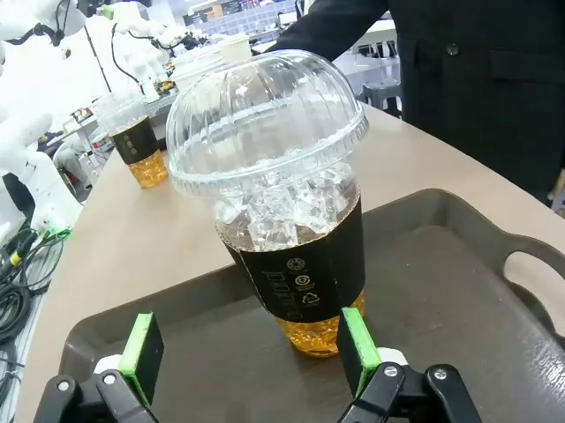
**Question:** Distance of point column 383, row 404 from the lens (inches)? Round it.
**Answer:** 3 inches

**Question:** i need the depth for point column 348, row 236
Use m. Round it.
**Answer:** 0.14 metres

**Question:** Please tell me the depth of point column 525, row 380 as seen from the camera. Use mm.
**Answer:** 141 millimetres

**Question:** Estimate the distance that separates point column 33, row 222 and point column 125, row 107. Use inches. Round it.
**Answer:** 25 inches

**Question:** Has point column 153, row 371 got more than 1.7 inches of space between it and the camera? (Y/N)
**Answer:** Y

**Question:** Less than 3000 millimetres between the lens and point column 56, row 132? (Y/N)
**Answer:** Y

